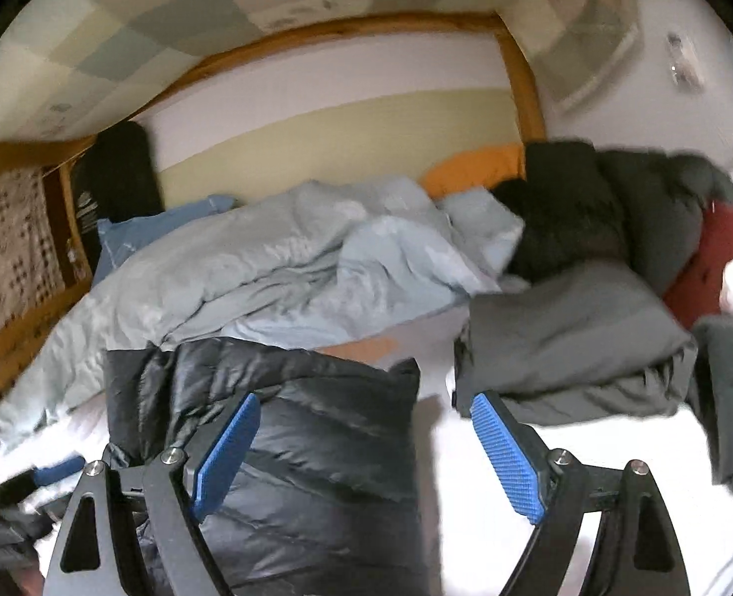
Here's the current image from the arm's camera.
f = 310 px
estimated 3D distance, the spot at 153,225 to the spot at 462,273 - 1.067 m
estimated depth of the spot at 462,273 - 0.534 m
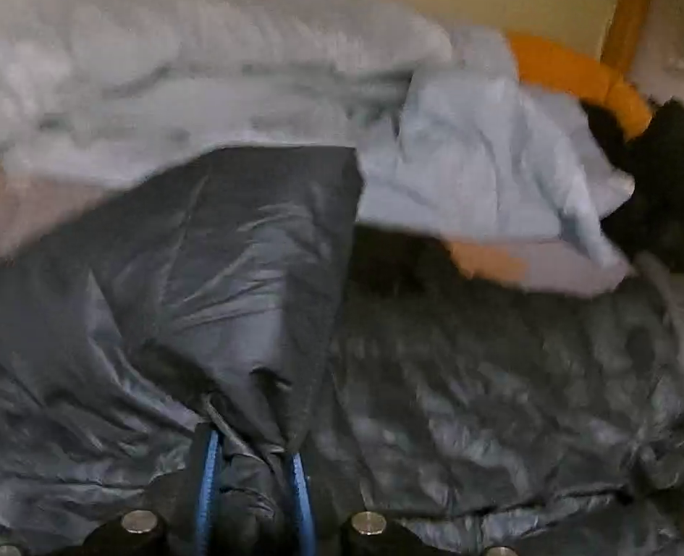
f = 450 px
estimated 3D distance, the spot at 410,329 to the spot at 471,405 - 0.066 m
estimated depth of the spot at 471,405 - 0.251 m
